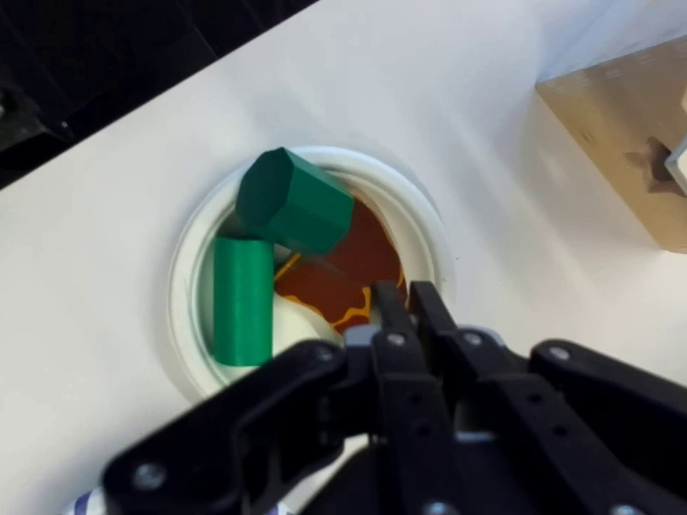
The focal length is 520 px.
What's the distance to point (140, 341) from the camera position?
Answer:
Somewhere near 266 millimeters.
What's the straight distance from point (665, 36) over to point (531, 101)?
Answer:
Close to 82 millimeters.
Which is the closer of the two, point (531, 101) or point (454, 462)?
Answer:
It's point (454, 462).
